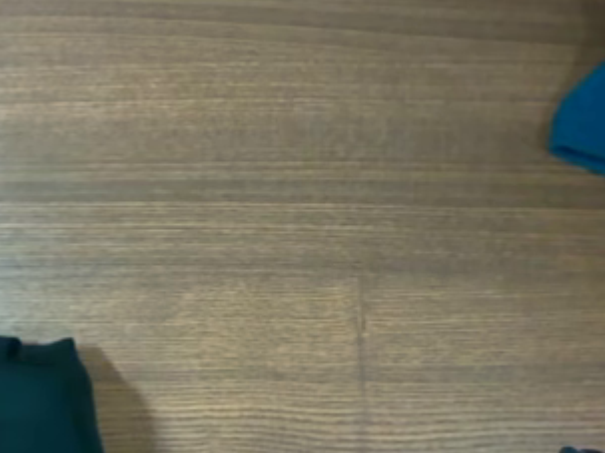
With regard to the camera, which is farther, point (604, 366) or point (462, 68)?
point (462, 68)

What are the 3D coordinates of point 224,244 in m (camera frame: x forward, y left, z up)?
(0.350, 0.043, -0.010)

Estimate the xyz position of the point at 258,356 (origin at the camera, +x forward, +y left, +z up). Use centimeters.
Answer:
(32.7, 2.3, -6.6)

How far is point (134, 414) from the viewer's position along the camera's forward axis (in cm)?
30.9

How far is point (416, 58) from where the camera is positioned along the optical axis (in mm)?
415

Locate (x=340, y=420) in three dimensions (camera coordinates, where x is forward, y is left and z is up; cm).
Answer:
(31.9, -1.8, -9.5)

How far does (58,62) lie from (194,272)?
161mm

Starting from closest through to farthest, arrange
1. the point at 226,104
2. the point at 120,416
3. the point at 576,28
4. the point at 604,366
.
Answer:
1. the point at 120,416
2. the point at 604,366
3. the point at 226,104
4. the point at 576,28

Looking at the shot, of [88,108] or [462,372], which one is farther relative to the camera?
[88,108]

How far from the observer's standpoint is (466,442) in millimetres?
321

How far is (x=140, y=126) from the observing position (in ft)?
1.229

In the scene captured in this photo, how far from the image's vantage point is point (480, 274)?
14.12 inches

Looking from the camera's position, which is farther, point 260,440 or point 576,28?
point 576,28

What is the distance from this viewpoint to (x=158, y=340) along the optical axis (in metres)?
0.325

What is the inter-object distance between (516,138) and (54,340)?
0.940ft

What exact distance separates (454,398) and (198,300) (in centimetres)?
13.9

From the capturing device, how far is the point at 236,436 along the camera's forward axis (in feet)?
1.018

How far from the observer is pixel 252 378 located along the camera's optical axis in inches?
12.70

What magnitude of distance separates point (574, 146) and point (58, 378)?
31.0 centimetres

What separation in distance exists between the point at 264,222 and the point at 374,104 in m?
0.104

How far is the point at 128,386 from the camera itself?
0.314 m

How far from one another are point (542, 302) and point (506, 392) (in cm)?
5.5

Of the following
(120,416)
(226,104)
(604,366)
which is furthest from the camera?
(226,104)
